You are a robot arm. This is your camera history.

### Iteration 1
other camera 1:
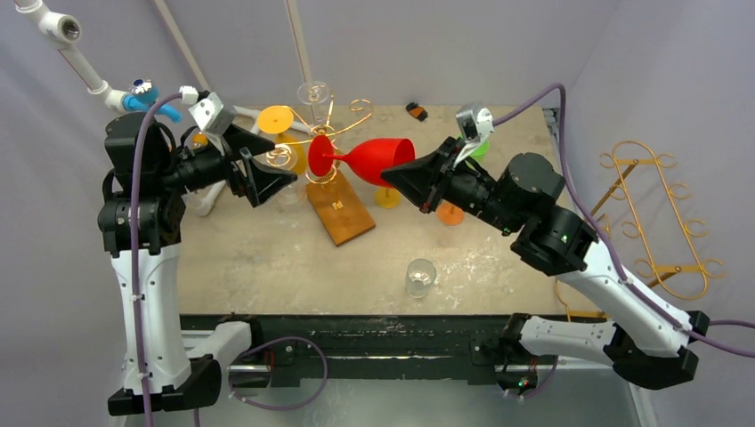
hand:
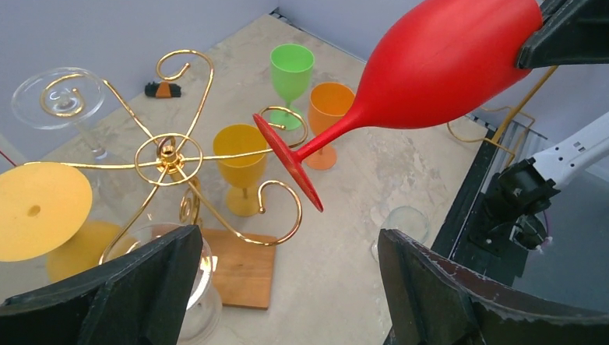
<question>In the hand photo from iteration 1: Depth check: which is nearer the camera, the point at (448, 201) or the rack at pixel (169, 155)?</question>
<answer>the rack at pixel (169, 155)</answer>

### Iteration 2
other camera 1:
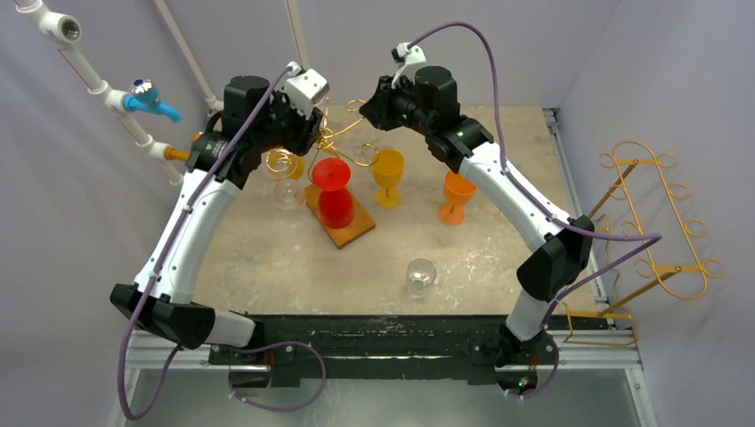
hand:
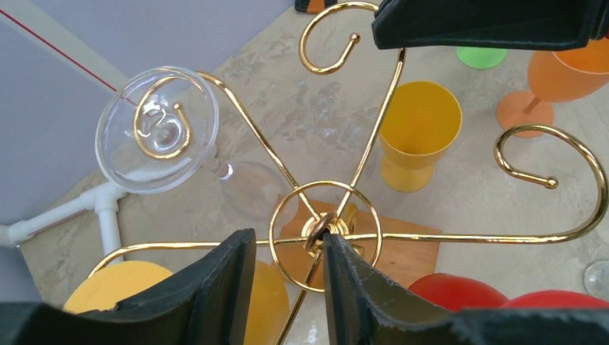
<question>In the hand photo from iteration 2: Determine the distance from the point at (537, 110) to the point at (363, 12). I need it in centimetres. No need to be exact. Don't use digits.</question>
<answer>thirty-two centimetres</answer>
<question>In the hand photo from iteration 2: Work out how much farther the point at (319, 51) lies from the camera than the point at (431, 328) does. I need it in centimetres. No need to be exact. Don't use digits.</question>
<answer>fifty-four centimetres</answer>
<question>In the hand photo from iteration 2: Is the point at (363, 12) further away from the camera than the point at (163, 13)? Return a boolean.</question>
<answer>true</answer>
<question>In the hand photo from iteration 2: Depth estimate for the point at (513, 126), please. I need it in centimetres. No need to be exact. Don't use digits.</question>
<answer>twenty-four centimetres</answer>
